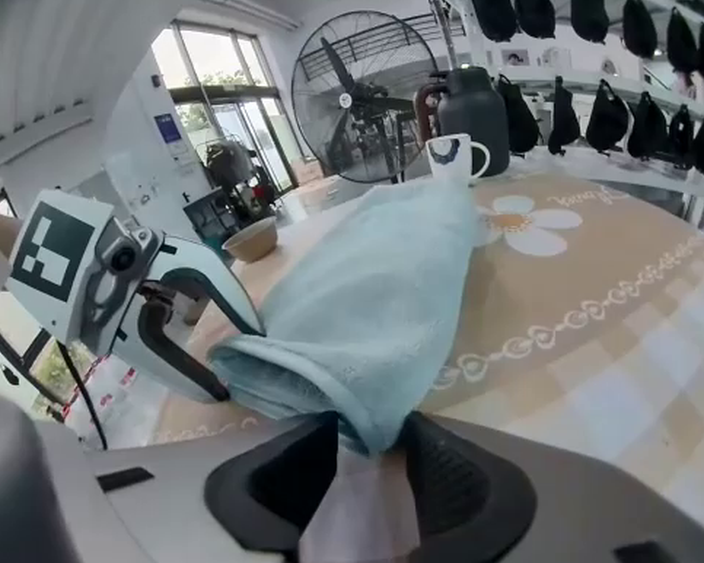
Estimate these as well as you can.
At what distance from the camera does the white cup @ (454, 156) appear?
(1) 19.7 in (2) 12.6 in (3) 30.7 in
2
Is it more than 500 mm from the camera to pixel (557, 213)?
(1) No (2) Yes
1
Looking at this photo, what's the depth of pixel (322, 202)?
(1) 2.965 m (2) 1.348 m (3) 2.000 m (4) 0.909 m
1
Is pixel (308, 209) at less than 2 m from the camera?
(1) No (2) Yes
1
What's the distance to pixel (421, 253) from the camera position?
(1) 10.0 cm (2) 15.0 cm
2
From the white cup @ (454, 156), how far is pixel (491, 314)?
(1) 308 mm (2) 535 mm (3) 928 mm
1
